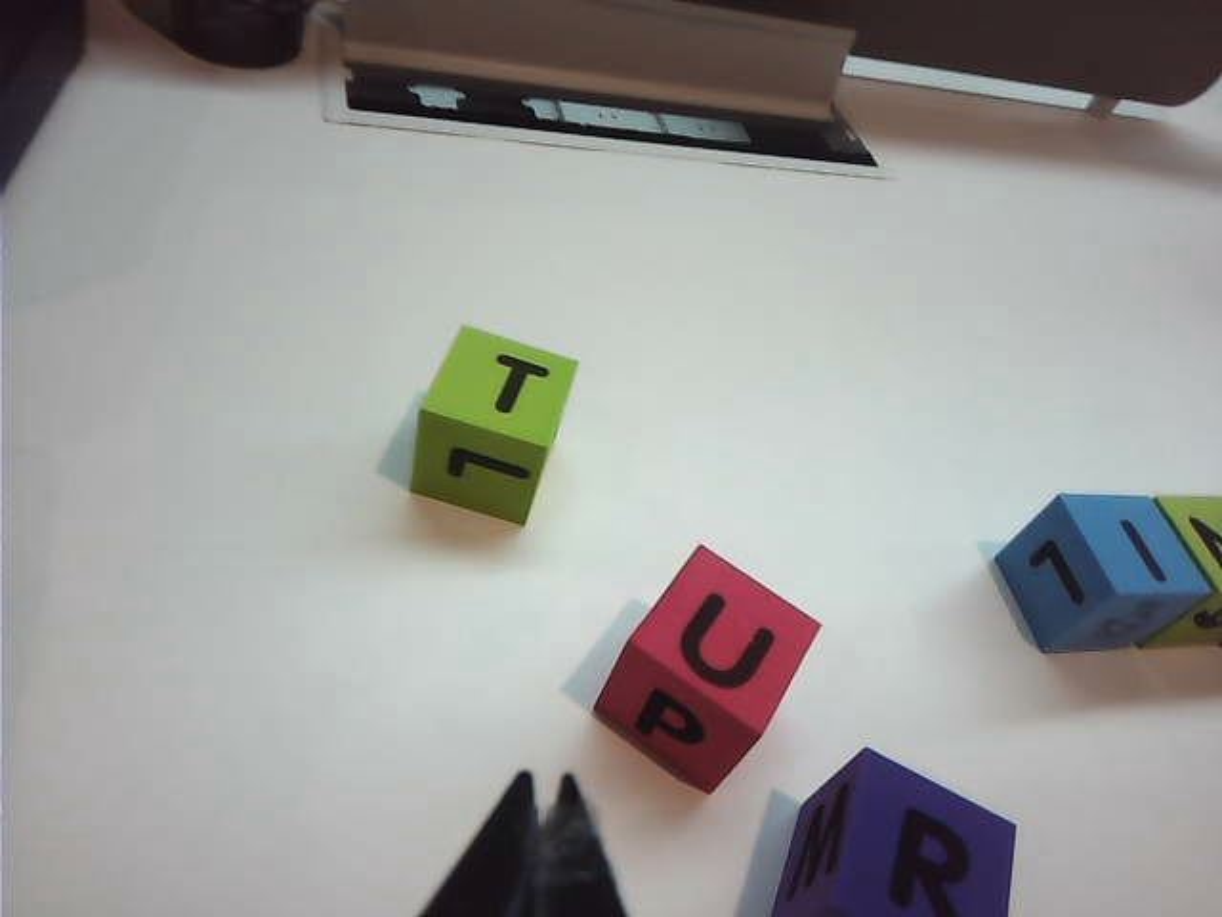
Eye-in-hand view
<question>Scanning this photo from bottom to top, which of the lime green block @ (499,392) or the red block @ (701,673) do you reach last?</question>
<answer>the lime green block</answer>
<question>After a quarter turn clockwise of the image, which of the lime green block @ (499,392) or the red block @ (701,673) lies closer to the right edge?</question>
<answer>the lime green block</answer>
